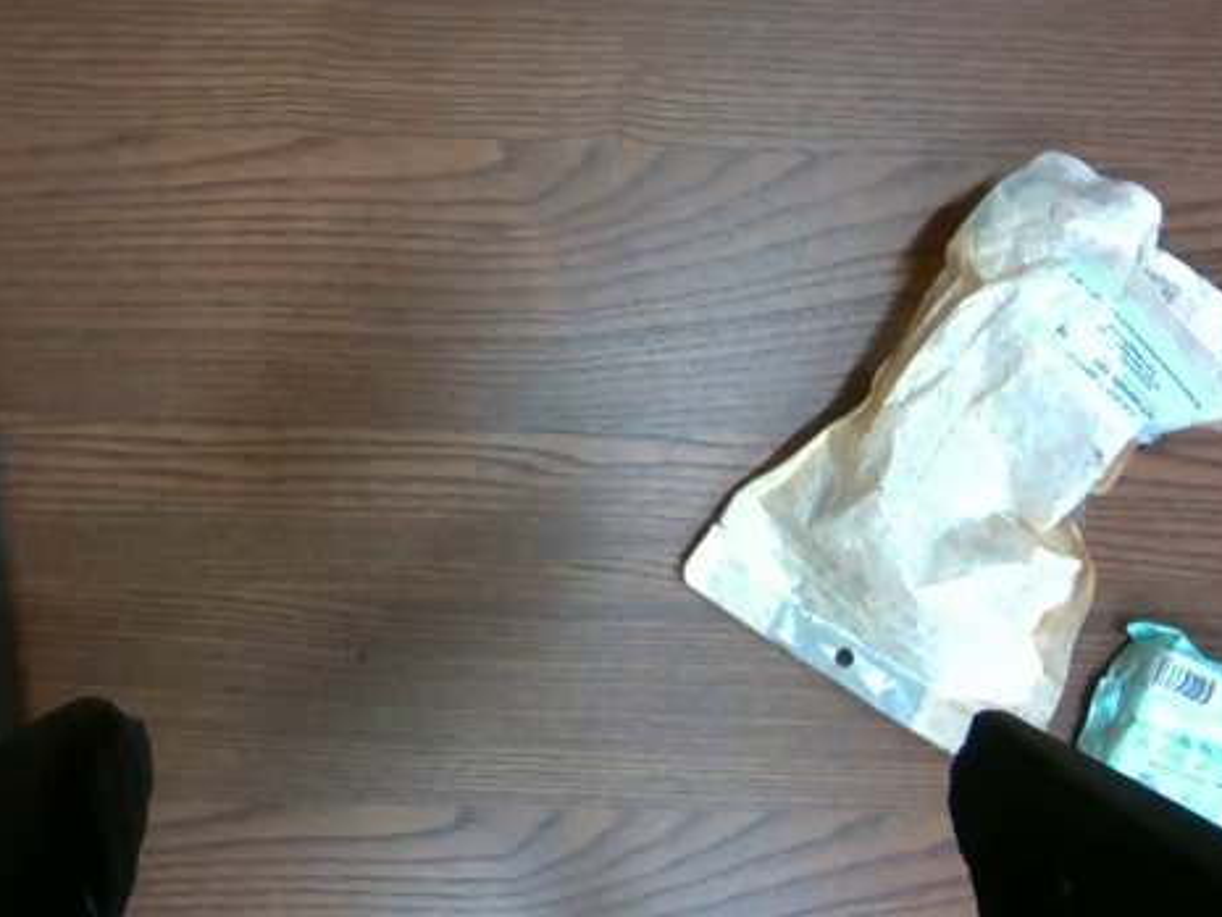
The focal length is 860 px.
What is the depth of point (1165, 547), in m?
0.370
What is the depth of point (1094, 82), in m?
0.364
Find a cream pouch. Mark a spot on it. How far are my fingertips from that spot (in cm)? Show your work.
Where the fingertips would meet: at (534, 748), depth ≈ 9.5 cm
Cream pouch: at (984, 471), depth ≈ 32.8 cm
Forward = object depth − fingertip depth = 32.8 − 9.5 = 23.3 cm
Right of the fingertips ≈ 17.2 cm
Down from the fingertips ≈ -2.4 cm
Distance = √(forward² + right² + down²) = √(23.3² + 17.2² + (-2.4)²) = 29.1 cm
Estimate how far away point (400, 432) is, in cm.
36.3
